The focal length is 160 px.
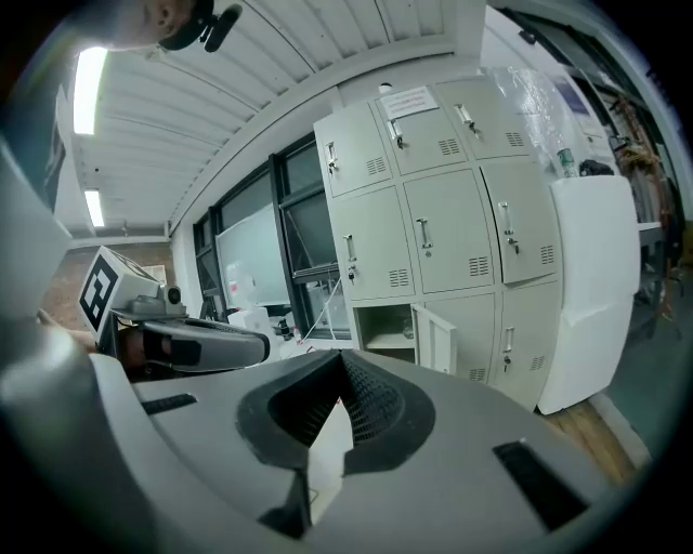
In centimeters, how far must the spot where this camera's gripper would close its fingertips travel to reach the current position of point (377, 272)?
54.6

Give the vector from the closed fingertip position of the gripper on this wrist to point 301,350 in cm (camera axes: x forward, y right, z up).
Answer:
(141.0, -41.3, -73.9)

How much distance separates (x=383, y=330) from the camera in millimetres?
850

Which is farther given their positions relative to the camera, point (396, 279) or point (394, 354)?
point (394, 354)

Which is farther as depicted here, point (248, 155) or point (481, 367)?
point (248, 155)

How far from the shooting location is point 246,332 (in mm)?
129

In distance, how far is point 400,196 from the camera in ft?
1.844

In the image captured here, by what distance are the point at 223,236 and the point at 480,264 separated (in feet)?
10.471

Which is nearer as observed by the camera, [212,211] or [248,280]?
[248,280]

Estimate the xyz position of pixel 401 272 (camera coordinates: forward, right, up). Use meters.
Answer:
(0.595, 0.218, -0.003)

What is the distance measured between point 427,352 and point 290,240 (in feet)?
5.384

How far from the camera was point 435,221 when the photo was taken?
52.3cm

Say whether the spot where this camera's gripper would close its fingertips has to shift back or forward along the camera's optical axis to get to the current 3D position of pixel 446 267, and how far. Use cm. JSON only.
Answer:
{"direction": "forward", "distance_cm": 41.9}

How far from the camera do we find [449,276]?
1.718ft

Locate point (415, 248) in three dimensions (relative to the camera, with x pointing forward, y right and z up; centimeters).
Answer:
(56.4, 26.2, 8.4)

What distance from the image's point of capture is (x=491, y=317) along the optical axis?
18.46 inches

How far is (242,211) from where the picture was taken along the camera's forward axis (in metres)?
2.191

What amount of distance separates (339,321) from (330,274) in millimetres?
571

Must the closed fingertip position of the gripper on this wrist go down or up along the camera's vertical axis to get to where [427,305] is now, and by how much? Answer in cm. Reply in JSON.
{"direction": "down", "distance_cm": 7.7}

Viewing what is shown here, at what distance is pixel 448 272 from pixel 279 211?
1.727m

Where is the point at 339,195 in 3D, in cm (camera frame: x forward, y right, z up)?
(65.9, -1.7, 32.5)

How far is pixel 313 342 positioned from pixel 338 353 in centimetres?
168.9

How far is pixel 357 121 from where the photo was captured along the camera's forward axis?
57.9 cm

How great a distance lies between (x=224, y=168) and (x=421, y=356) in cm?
279.2

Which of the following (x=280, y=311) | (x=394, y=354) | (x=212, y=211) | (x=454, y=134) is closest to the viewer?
(x=454, y=134)

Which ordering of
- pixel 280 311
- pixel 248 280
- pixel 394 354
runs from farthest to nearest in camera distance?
pixel 280 311, pixel 248 280, pixel 394 354

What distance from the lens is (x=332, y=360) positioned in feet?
0.310
